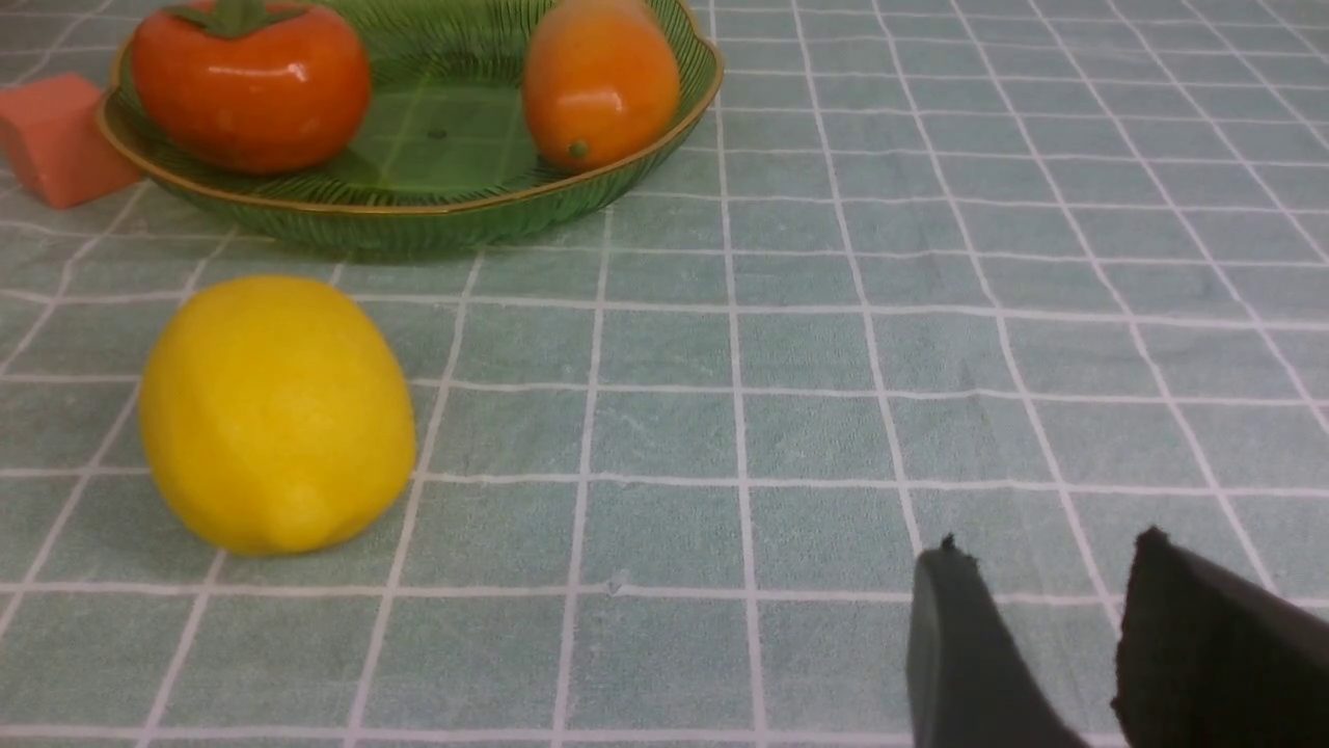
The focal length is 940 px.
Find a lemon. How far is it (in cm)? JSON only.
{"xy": [274, 406], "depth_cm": 23.1}
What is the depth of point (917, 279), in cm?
36.3
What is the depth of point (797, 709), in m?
0.231
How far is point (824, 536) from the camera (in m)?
0.270
